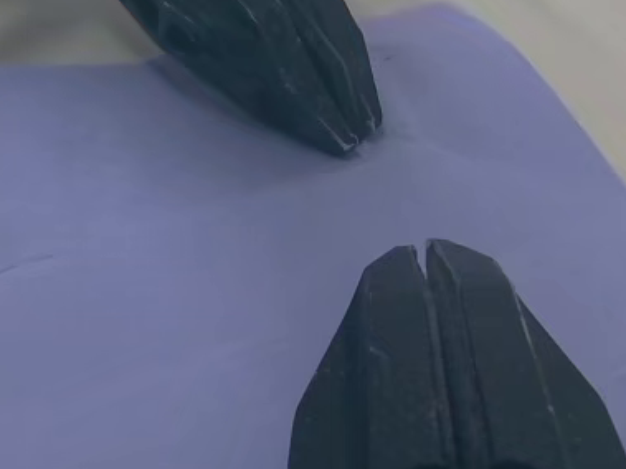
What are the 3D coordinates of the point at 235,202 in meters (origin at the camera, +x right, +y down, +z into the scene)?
(-0.013, -0.006, 0.111)

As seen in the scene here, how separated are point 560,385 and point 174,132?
0.267ft

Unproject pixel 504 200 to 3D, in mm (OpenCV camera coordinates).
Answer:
(35, -6, 114)

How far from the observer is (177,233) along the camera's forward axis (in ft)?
0.360

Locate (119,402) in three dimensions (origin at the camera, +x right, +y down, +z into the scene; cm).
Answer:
(-2.6, 2.3, 9.2)

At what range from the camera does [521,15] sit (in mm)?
146

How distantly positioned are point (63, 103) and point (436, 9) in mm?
84

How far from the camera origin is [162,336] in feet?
0.326

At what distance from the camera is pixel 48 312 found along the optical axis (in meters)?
0.102

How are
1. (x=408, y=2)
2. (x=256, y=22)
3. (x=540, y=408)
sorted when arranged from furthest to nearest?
1. (x=408, y=2)
2. (x=256, y=22)
3. (x=540, y=408)

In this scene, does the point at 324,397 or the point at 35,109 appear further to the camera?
the point at 35,109

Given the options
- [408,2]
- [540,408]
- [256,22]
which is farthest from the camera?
[408,2]

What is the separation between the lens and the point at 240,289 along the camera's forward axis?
0.343ft

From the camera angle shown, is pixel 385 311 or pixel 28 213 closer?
pixel 385 311

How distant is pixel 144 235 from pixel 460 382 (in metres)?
0.065

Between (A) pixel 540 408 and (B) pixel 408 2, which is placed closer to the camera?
(A) pixel 540 408

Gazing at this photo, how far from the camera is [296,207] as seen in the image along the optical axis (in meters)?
0.111

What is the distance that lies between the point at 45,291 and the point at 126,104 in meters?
0.038

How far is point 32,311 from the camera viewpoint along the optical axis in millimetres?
102

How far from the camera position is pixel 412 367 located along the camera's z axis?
2.51 inches

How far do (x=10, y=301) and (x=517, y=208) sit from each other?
85 mm

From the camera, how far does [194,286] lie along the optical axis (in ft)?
0.344

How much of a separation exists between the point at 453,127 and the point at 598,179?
0.029 metres
